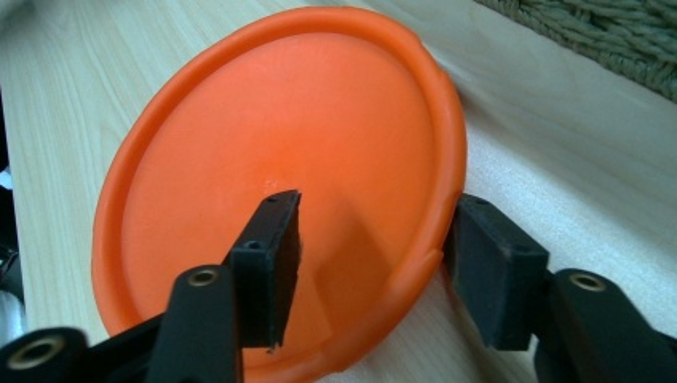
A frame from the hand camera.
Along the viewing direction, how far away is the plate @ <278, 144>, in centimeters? 14.4
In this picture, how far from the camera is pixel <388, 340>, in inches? 4.2
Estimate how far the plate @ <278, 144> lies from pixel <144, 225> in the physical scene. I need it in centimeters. 6.7
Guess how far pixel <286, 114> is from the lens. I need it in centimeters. 14.6
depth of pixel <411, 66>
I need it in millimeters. 115
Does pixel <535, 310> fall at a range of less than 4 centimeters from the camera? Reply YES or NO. NO
